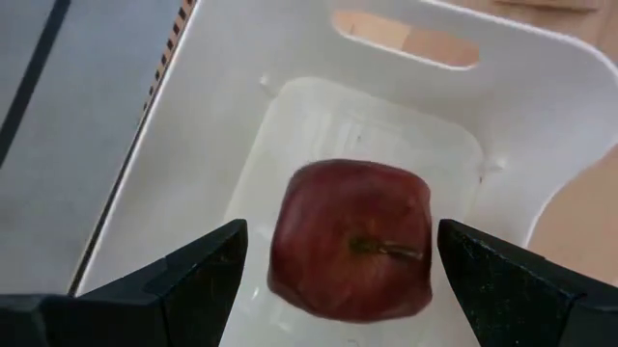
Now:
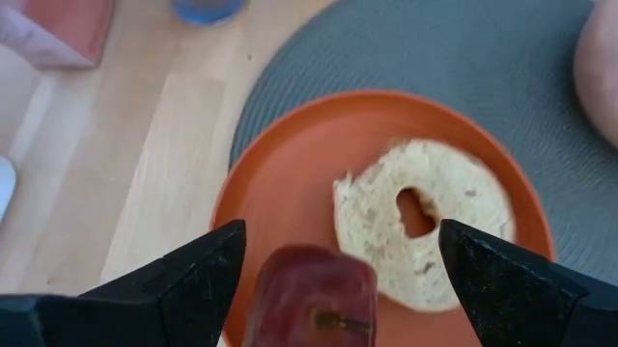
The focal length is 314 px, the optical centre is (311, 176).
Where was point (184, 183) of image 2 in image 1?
out of view
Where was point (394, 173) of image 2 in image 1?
out of view
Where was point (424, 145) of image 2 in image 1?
out of view
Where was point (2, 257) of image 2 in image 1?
hidden
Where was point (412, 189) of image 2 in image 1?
out of view
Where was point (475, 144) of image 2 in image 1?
out of view
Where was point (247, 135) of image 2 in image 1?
out of view
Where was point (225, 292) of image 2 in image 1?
on the gripper
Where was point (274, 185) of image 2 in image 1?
out of view
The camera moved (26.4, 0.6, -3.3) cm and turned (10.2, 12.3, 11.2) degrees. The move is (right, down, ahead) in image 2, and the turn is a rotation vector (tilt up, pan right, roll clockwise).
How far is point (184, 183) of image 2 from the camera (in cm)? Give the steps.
In image 1: out of view, so can't triangulate
Depth by eye ≈ 22.0 cm
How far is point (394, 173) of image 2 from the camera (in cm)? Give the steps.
In image 1: out of view, so can't triangulate
Depth by eye ≈ 20.1 cm
